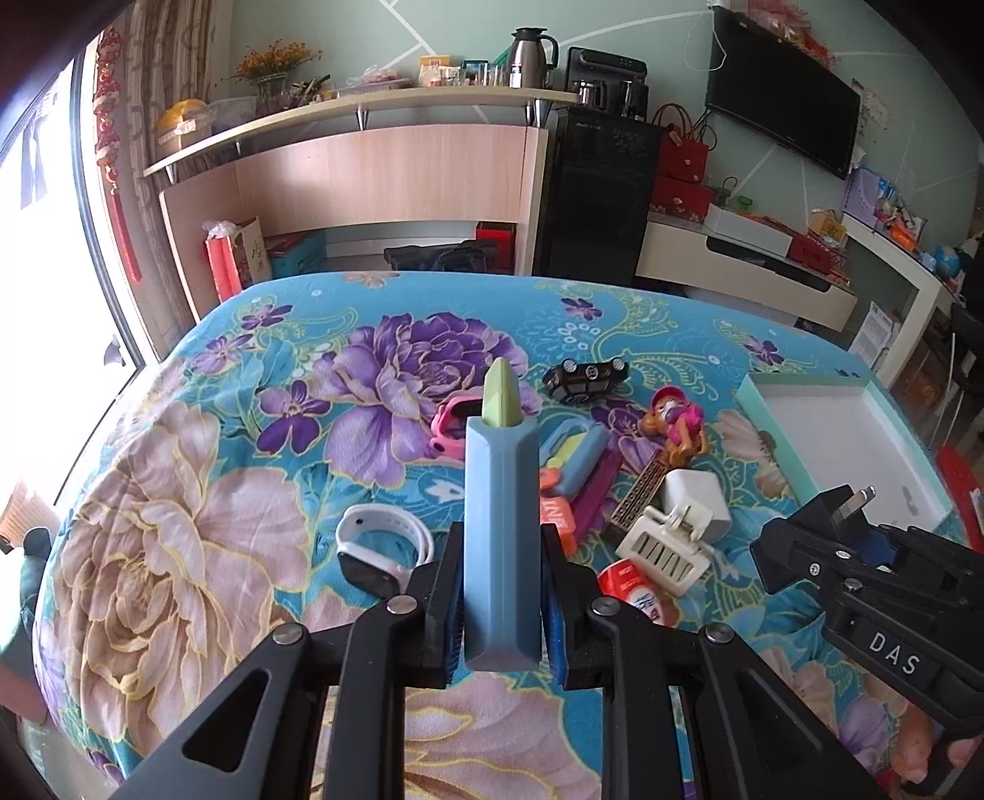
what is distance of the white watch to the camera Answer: Roughly 17.0 centimetres
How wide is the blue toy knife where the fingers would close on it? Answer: Roughly 1.7 centimetres
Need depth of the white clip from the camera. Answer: Roughly 19.5 centimetres
